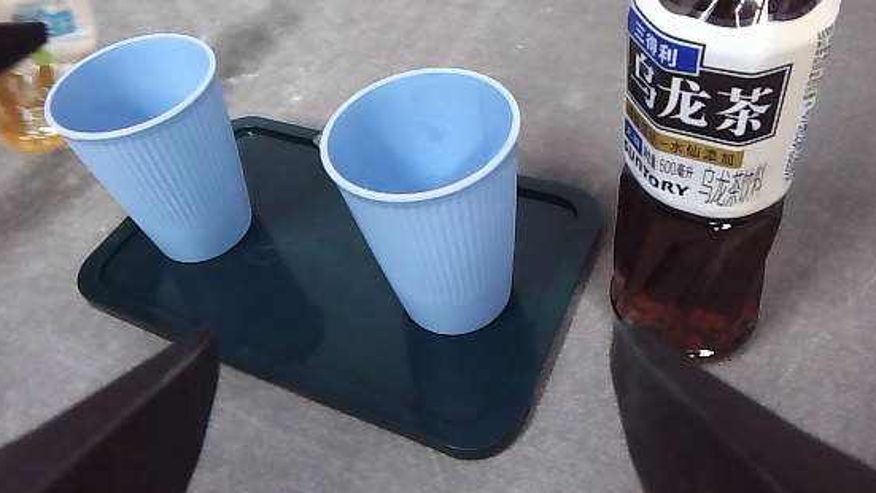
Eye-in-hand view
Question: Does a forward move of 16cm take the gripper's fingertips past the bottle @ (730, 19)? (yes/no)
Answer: yes

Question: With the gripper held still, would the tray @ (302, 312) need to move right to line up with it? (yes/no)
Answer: yes

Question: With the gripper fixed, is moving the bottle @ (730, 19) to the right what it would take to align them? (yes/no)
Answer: no

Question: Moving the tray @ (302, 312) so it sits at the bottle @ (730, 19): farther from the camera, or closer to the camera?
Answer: closer

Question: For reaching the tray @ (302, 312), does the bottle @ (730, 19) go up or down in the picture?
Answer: down

